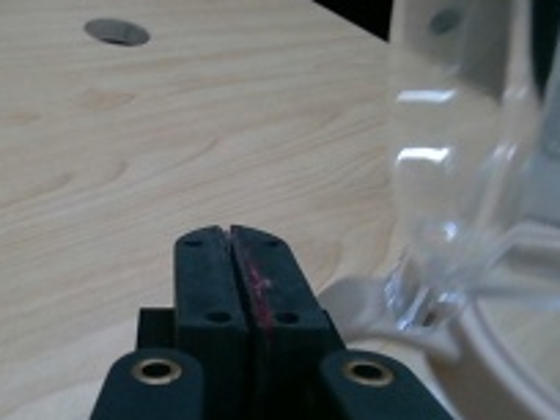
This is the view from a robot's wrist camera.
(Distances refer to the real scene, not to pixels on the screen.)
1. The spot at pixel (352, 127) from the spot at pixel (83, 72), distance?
Somewhere around 18.3 centimeters.
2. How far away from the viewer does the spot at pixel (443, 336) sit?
12.6 centimeters, roughly.
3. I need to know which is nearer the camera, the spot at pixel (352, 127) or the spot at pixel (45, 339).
The spot at pixel (45, 339), by the look of it.
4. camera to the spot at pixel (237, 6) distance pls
It's roughly 55.4 centimeters from the lens.
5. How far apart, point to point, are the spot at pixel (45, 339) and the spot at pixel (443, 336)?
approx 14.5 centimeters
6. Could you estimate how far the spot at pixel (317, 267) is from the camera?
The spot at pixel (317, 267) sits about 29.0 centimeters away.
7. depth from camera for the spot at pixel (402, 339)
Roughly 12.9 centimeters from the viewpoint.
